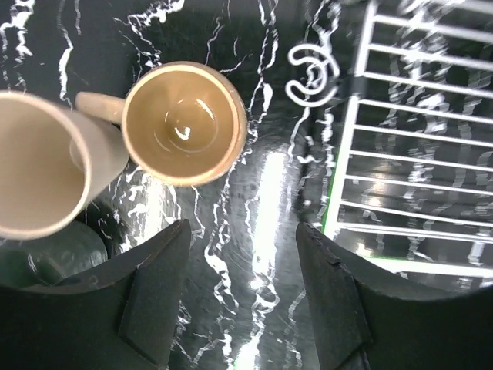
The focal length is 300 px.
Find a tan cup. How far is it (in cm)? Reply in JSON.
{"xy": [183, 123], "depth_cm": 29.6}
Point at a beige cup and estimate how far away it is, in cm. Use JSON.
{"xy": [38, 166], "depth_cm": 23.9}
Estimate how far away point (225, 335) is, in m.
0.358
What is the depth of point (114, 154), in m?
0.233
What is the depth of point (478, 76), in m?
0.321
